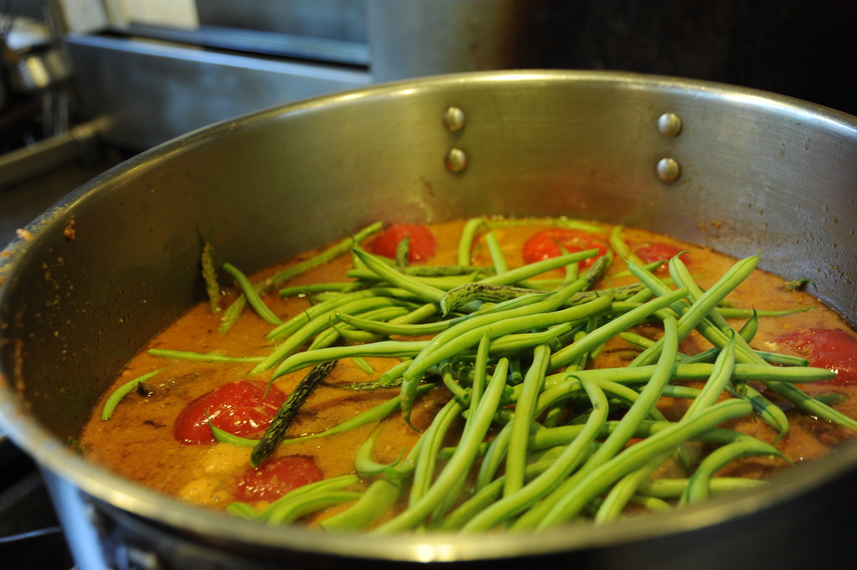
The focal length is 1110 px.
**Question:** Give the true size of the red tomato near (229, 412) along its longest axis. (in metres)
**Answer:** 0.056 metres

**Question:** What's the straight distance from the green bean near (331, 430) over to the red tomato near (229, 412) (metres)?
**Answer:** 0.051 metres

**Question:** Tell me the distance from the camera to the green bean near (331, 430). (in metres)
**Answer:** 0.515 metres

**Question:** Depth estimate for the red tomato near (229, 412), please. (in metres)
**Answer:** 0.526 metres

